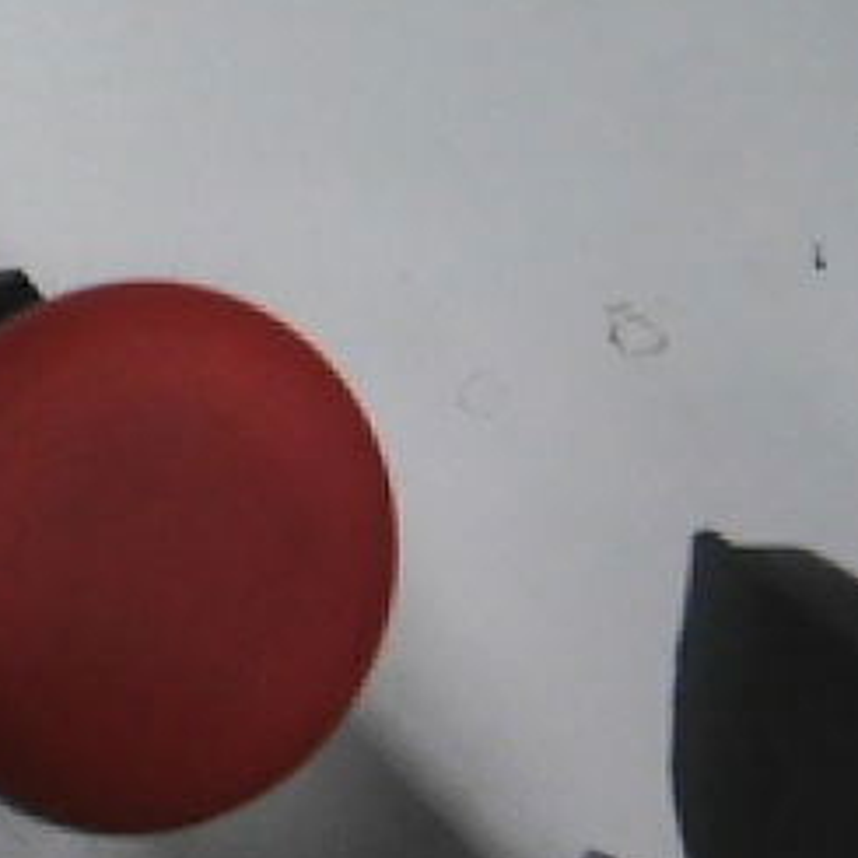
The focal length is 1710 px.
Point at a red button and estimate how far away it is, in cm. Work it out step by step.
Position in the image: (138, 541)
Edge pixels: (136, 285), (136, 831)
Size in pixels = 831 − 285 = 546 px
True size ≈ 3.8 cm
Distance from the camera = focal length × true size ÷ size in pixels = 1710 × 3.8 ÷ 546 = 11.9 cm
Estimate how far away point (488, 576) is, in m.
0.215
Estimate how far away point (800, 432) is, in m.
0.232
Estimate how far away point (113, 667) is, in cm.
12.0
